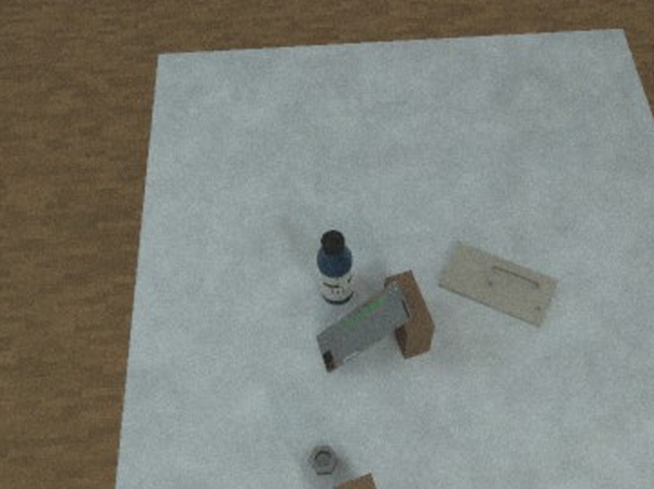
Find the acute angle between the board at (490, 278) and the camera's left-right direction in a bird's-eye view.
roughly 27 deg
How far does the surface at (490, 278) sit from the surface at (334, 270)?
roughly 9.0 inches
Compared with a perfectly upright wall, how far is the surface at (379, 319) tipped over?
roughly 49 deg
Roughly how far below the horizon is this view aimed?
roughly 60 deg
